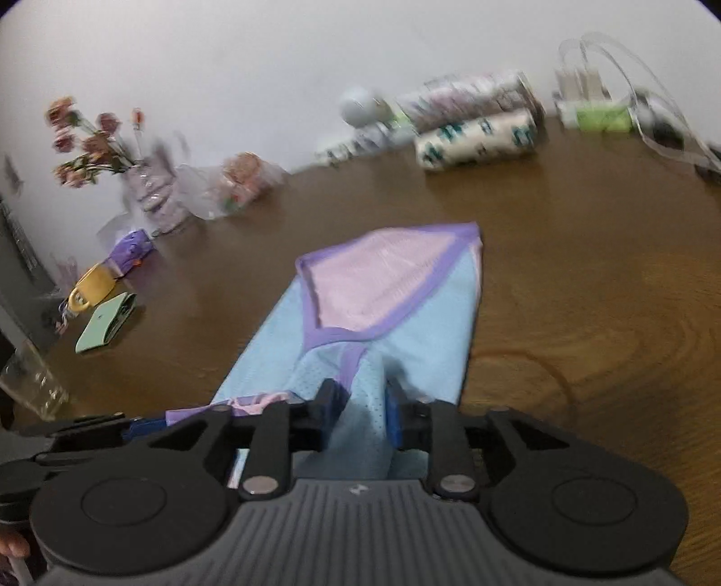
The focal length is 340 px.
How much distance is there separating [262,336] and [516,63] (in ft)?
1.992

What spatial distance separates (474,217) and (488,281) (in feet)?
0.303

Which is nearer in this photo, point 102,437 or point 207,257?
point 102,437

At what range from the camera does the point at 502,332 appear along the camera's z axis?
17.7cm

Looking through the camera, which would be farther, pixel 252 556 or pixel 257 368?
pixel 257 368

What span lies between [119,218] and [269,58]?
0.589 m

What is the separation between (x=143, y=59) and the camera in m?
0.609

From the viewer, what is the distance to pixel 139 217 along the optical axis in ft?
3.015

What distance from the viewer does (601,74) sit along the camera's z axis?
1.238 feet

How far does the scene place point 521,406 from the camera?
13.9 centimetres

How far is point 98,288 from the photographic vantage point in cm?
66.2

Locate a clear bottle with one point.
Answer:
(32, 383)

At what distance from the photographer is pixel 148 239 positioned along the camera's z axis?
0.789m

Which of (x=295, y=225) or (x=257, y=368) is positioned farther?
(x=295, y=225)

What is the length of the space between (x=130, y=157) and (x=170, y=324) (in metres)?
0.784

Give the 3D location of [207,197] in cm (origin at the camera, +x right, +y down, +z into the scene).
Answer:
(-33.7, -23.7, 66.5)

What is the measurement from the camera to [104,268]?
0.689 meters

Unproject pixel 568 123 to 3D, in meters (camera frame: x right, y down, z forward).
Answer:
(0.319, -0.279, 0.391)

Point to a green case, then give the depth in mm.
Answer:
(106, 322), 438 mm
